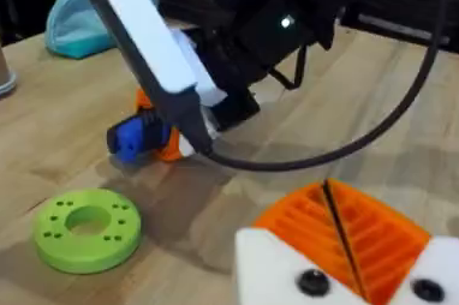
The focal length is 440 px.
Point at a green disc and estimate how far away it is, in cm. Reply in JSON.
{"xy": [88, 220], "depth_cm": 39.4}
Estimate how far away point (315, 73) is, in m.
0.701
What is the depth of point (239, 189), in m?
0.454
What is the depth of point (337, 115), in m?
0.596
